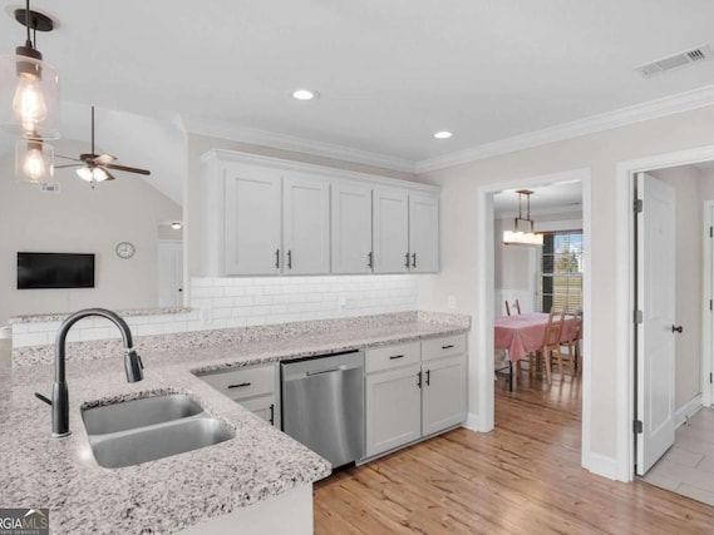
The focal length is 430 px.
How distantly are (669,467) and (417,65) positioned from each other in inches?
129

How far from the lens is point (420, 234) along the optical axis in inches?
162

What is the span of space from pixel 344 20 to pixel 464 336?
2893 mm

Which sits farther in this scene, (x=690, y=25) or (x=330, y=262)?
(x=330, y=262)

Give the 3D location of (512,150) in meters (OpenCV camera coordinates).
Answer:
(1.31, -0.98, 3.61)

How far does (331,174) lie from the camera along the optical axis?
11.6 ft

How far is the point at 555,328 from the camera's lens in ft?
18.5

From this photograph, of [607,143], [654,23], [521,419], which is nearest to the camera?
[654,23]

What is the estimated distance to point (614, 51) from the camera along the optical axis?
2104 mm

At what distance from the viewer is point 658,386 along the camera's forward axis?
3.16 meters

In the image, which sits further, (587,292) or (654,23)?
(587,292)

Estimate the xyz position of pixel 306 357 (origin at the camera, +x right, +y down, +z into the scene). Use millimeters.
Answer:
(-339, 615, 2965)

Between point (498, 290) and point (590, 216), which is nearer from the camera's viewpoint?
point (590, 216)

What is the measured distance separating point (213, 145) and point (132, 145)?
3.53 metres

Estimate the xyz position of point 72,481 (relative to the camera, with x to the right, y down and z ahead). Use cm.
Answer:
(-71, 54, 111)

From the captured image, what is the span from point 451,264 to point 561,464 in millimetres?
1888

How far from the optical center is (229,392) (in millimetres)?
2625

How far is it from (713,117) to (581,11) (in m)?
1.44

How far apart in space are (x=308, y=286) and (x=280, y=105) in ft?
4.97

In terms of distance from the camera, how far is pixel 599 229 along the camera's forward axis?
10.0 ft

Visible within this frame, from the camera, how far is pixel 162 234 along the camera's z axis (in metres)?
8.21

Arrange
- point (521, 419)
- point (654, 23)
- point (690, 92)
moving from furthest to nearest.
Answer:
point (521, 419), point (690, 92), point (654, 23)

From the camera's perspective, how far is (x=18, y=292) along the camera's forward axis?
280 inches
